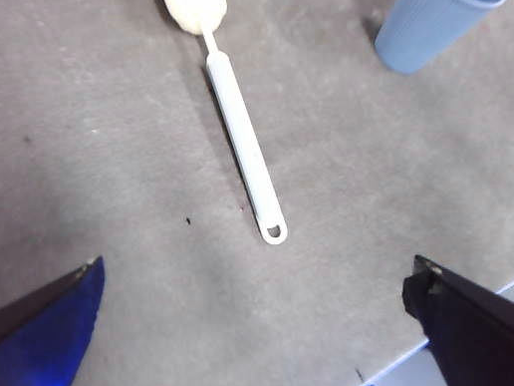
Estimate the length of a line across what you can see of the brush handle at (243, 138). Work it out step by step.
Real span: about 16.3 cm
Edge pixels: (214, 51), (278, 243)
Span in the image = sqrt((278 - 214)^2 + (243 - 51)^2) = 202 px
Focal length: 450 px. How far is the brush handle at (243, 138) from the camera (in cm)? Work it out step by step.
Distance from the camera = focal length * real span / span in the image = 450 * 16.3 / 202 = 36.3 cm
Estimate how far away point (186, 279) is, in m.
0.301
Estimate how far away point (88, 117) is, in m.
0.330
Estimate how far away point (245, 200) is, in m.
0.340
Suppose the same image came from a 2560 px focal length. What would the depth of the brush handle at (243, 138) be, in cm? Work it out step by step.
Distance from the camera = focal length * real span / span in the image = 2560 * 16.3 / 202 = 206.6 cm
